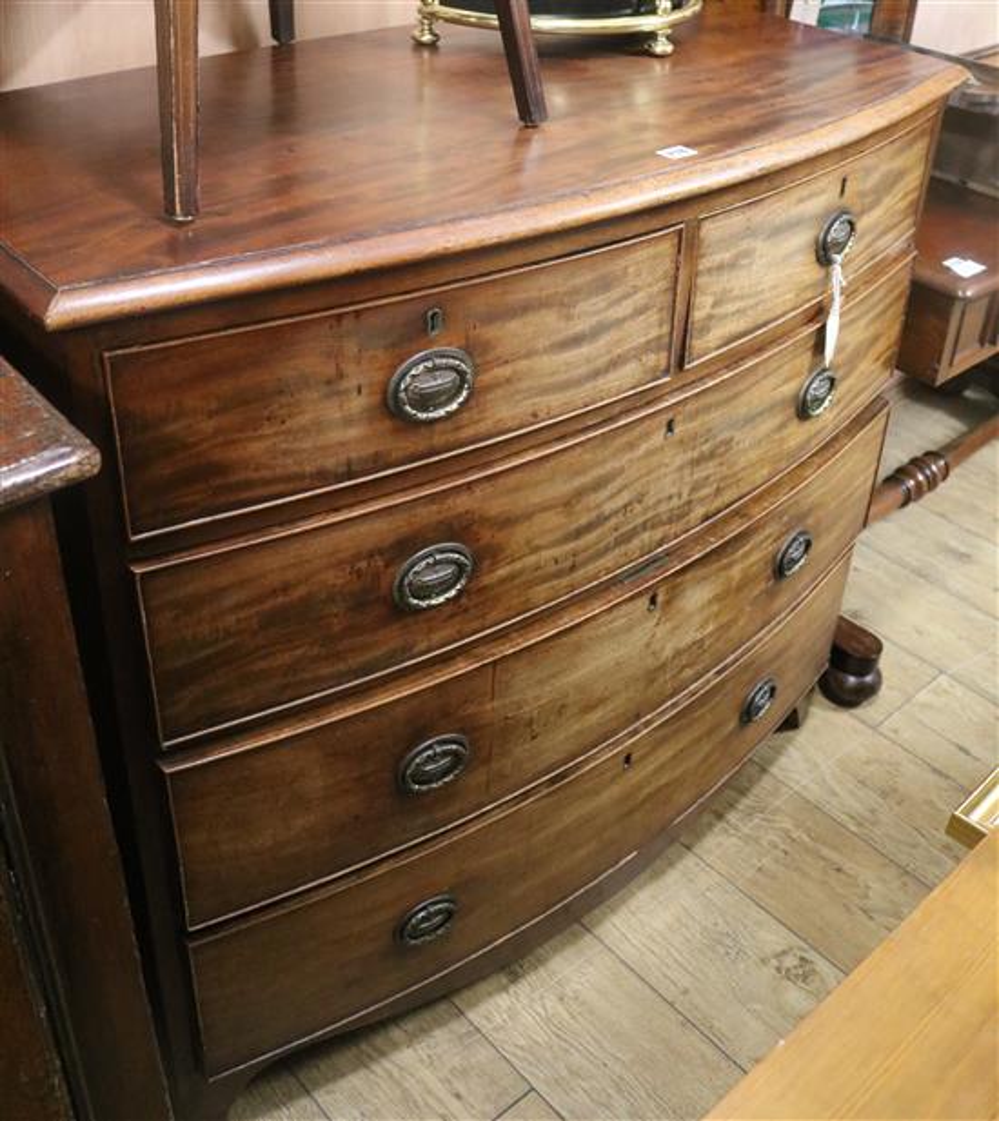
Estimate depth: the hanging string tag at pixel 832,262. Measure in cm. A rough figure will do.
approx. 228 cm
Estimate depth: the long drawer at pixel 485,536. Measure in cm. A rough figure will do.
approx. 205 cm
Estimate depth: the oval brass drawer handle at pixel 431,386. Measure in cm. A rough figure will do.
approx. 191 cm
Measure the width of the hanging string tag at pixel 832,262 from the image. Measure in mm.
approx. 26 mm
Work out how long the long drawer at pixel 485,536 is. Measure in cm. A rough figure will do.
approx. 84 cm
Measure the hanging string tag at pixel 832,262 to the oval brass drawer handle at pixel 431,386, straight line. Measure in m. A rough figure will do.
approx. 0.61 m
